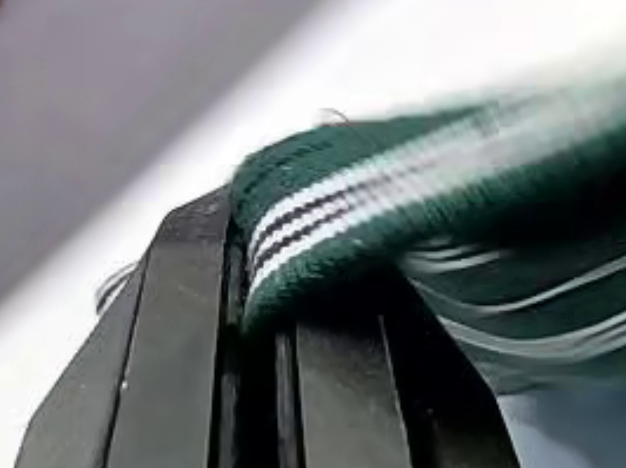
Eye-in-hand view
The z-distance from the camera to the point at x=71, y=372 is 6.6cm.
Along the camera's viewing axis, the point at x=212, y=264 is 7.3cm out.
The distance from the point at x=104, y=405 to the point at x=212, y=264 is 1.8cm.
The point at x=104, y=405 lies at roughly 6.2cm from the camera.
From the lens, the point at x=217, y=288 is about 7.0cm away.
